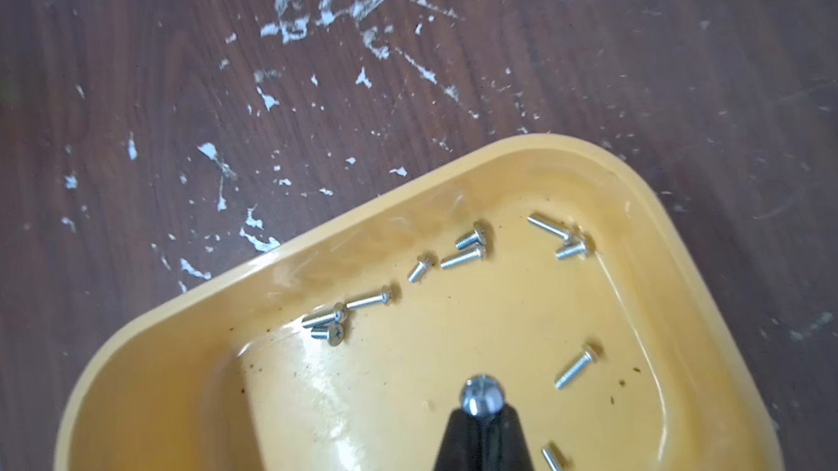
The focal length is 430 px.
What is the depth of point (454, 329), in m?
0.21
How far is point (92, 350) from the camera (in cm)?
23.3
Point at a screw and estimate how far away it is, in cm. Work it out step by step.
Position in the image: (589, 356)
Endpoints: (555, 386), (593, 348)
Apparent span = √((593 − 555)² + (386 − 348)²) = 54 px
True span ≈ 2.5 cm
Depth = focal length × true span ÷ apparent span = 430 × 2.5 ÷ 54 = 19.9 cm
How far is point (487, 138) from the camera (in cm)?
23.0
